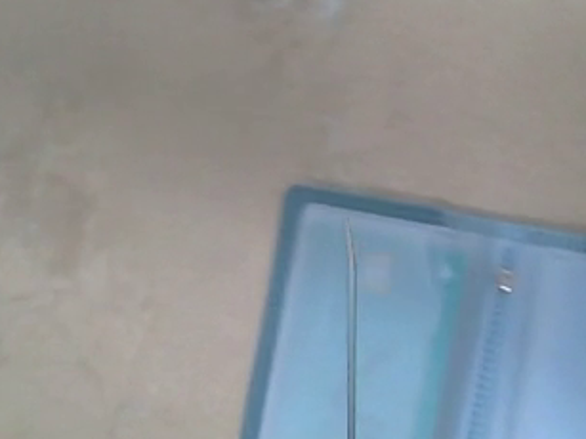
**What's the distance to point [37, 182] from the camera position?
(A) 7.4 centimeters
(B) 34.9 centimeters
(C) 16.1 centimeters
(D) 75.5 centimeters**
(B) 34.9 centimeters

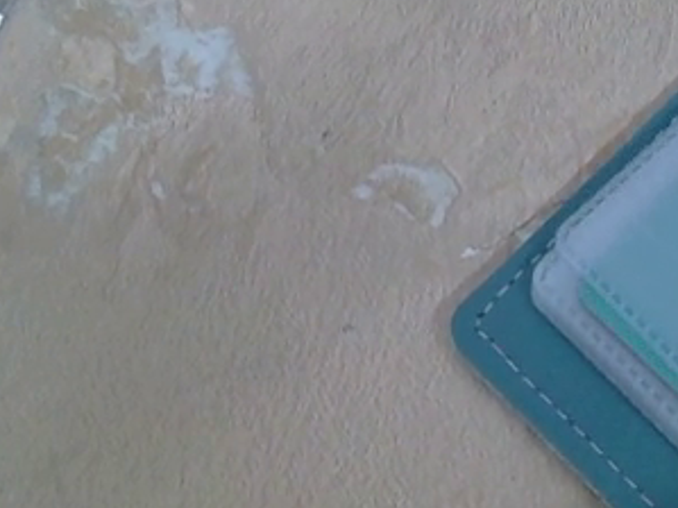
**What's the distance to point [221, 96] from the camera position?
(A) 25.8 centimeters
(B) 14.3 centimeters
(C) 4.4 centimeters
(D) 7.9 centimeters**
(B) 14.3 centimeters

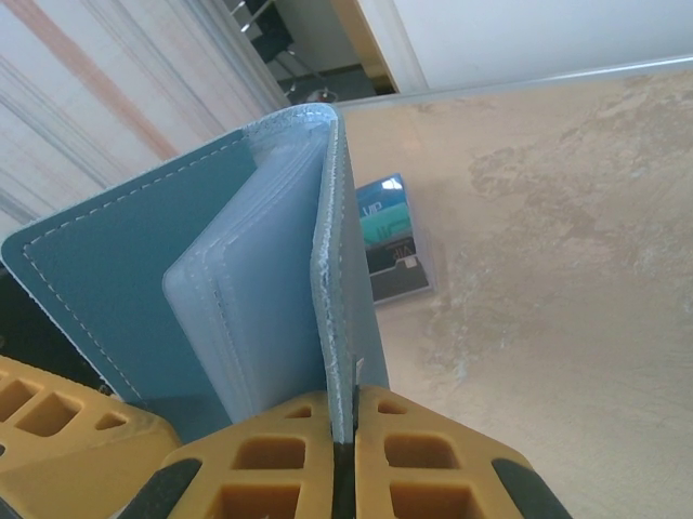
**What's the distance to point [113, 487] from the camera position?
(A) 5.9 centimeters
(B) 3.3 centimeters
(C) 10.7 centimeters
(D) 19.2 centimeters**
(C) 10.7 centimeters

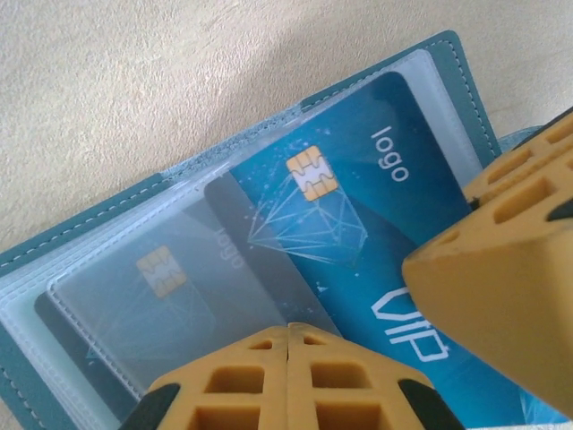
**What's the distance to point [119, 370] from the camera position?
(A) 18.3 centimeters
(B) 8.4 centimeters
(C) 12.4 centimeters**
(B) 8.4 centimeters

